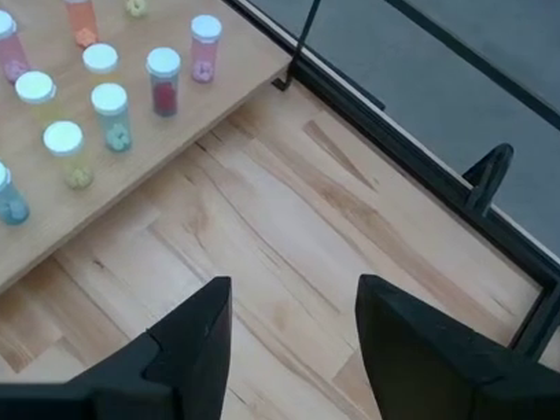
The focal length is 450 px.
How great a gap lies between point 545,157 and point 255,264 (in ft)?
5.457

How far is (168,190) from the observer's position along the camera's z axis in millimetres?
431

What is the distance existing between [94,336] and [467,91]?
1.776 meters

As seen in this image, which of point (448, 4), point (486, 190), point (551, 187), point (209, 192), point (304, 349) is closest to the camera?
point (304, 349)

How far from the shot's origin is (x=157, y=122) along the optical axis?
40.8 cm

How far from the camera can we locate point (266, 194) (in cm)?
45.3

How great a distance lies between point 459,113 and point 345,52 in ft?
1.611

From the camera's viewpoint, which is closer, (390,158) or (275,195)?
(275,195)

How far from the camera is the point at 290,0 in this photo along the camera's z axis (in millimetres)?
1811

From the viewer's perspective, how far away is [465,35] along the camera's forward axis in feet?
6.307

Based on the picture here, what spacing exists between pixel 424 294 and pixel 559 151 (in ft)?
5.309

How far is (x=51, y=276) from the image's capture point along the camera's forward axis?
1.218ft

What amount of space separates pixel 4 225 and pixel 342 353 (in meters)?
0.303

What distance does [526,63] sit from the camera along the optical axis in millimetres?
1913

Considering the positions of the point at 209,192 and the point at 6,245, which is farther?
the point at 209,192

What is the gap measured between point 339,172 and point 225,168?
123 mm

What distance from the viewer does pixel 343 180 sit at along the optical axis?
48.1 centimetres

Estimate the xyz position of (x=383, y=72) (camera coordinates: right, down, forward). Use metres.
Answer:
(0.396, -0.531, 1.742)

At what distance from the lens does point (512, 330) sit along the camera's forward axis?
449mm

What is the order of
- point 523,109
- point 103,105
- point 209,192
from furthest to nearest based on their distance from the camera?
point 523,109 > point 209,192 > point 103,105

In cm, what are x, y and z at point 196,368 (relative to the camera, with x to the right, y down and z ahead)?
(-1.3, 2.5, 6.8)

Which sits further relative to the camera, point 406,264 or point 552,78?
point 552,78

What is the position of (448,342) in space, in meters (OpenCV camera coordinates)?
(0.026, 0.021, 0.071)
